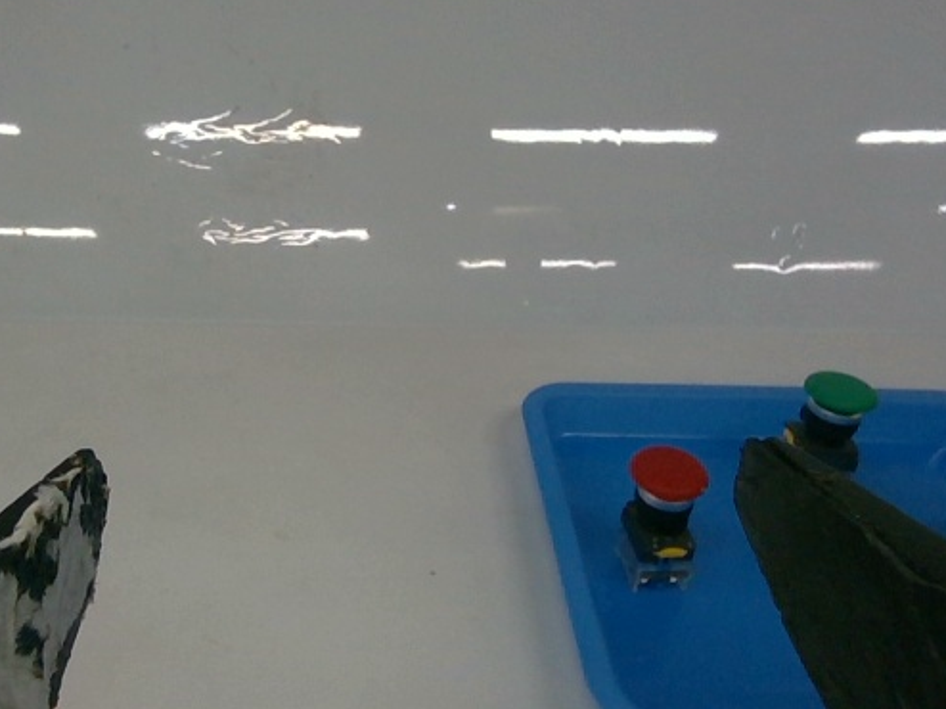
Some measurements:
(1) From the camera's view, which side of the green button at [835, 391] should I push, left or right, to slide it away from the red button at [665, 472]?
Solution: left
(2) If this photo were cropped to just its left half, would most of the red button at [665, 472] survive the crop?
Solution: no
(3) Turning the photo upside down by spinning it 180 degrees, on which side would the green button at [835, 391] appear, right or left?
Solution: left
